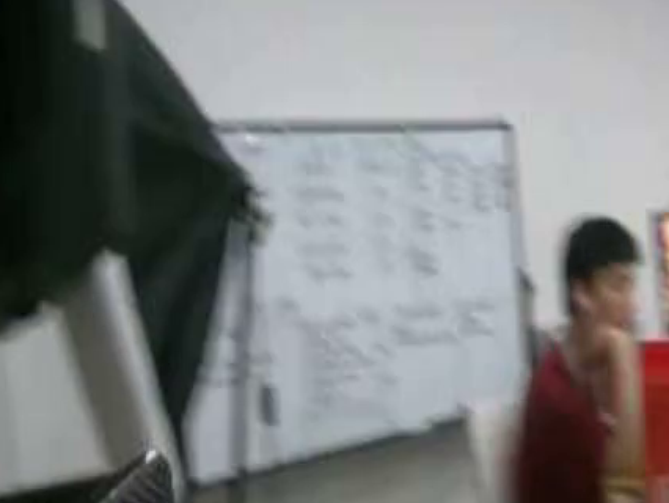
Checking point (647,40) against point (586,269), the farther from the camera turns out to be point (647,40).
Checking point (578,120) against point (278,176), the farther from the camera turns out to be point (578,120).
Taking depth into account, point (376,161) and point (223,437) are 92 centimeters apart.
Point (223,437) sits 247 centimeters from the camera.
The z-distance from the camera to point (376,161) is 280 centimeters.
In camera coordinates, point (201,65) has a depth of 268 centimeters.
